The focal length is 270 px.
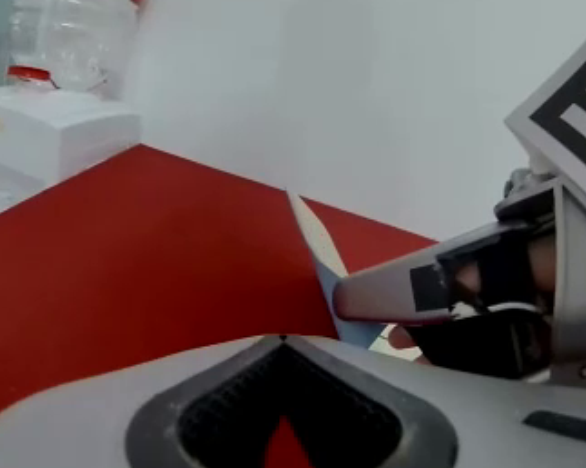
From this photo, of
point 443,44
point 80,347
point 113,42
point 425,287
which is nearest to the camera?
point 425,287

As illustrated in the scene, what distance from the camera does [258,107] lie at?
0.582m

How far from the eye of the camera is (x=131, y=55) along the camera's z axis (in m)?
0.497

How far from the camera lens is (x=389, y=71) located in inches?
22.04

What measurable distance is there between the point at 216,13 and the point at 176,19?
94 mm

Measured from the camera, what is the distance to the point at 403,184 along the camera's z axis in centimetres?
68.9

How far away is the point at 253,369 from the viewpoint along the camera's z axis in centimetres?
8.4

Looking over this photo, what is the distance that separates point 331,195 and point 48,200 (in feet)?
1.929

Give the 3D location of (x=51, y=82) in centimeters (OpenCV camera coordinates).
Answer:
(-42.8, -25.9, 33.8)

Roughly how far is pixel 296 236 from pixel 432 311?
1.208ft

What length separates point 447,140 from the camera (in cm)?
64.3

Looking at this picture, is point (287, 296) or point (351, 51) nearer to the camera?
point (287, 296)

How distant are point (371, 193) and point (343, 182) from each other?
0.265ft

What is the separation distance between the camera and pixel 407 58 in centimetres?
54.7

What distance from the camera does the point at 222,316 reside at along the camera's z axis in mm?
262

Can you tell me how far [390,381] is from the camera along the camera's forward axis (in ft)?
0.233

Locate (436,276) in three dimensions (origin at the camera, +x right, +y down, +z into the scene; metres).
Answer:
(0.062, 0.019, 0.112)

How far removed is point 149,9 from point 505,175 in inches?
41.43

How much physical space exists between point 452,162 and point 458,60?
26.7 centimetres

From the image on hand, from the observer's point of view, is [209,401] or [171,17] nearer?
[209,401]

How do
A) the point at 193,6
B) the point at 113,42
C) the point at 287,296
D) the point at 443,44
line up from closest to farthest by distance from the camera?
the point at 287,296, the point at 113,42, the point at 193,6, the point at 443,44

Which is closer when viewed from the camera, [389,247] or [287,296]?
[287,296]

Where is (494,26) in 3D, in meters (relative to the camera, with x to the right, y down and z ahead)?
(0.541, -0.528, 0.507)
